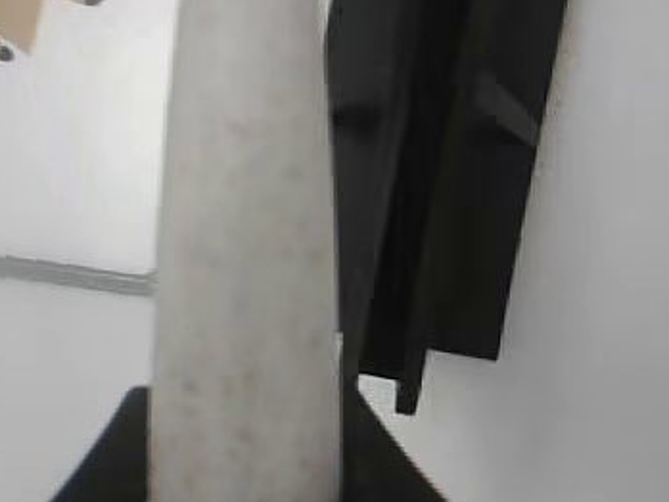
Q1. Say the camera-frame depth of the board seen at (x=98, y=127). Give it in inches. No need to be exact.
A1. 13 inches

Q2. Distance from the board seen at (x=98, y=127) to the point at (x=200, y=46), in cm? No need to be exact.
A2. 26 centimeters

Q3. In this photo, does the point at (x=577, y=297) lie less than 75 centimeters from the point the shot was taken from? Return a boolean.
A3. True

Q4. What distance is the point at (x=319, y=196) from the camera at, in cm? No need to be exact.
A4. 9 centimeters

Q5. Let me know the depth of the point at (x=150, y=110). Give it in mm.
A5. 336 millimeters

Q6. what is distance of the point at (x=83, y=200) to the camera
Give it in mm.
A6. 341 millimeters

